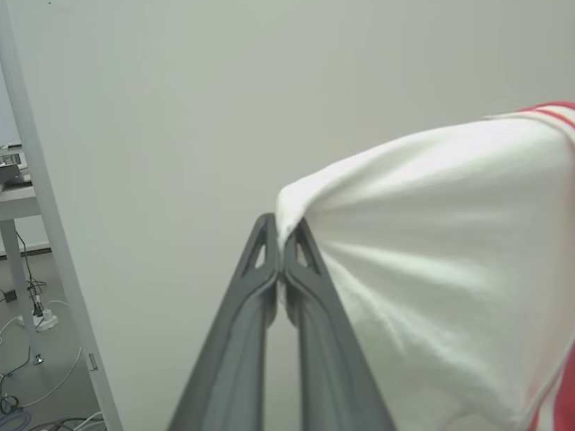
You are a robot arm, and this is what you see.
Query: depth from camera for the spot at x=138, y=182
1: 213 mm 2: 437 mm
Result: 2
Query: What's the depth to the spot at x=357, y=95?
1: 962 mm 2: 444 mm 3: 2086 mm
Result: 2
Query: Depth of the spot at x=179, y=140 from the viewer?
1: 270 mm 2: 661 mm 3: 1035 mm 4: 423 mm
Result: 4
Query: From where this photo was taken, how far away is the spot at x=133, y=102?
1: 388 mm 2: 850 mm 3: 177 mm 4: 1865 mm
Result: 1
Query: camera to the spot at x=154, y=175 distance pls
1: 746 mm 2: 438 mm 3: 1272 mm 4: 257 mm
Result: 2
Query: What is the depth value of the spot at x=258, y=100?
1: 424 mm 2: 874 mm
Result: 1
